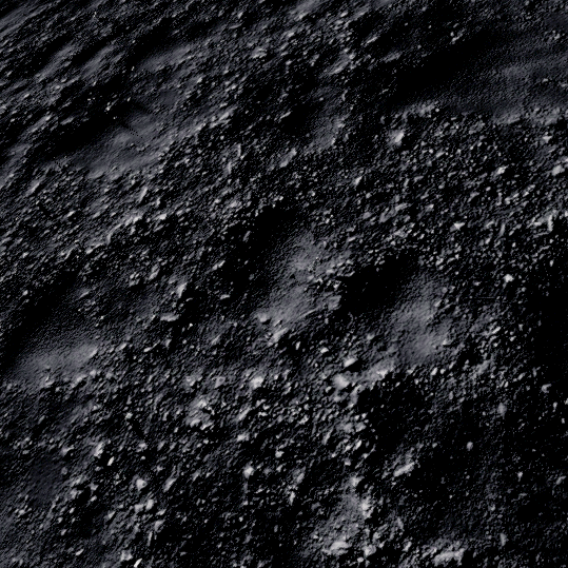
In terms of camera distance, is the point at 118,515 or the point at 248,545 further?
the point at 118,515

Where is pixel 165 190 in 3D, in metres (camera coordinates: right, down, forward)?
(-1.22, -0.97, 3.45)

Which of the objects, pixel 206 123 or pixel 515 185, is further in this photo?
pixel 206 123

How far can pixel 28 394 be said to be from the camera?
2749mm

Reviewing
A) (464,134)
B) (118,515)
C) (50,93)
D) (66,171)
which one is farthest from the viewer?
(50,93)

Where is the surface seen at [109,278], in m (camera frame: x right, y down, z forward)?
(-1.62, -0.05, 3.10)

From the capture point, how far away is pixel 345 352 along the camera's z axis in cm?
233

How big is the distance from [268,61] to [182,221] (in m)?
2.32

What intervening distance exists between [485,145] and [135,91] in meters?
4.21

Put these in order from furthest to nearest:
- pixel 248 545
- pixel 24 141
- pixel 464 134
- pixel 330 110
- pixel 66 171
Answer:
1. pixel 24 141
2. pixel 66 171
3. pixel 330 110
4. pixel 464 134
5. pixel 248 545

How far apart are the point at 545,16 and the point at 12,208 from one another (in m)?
6.02

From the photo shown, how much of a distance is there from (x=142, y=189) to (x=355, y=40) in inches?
113

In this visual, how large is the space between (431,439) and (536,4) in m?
4.23

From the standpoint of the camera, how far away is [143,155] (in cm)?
379

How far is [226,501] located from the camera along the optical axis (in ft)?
6.86

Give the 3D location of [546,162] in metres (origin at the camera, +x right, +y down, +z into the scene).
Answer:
(2.02, -0.93, 2.62)

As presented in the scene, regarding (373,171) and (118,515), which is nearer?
(118,515)

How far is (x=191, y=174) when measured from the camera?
346 centimetres

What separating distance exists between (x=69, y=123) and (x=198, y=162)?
2.37m

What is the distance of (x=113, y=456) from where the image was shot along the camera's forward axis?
2.35 meters

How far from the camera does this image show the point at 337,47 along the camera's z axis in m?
3.77

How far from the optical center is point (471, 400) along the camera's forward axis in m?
2.04

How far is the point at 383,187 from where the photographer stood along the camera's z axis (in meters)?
2.86
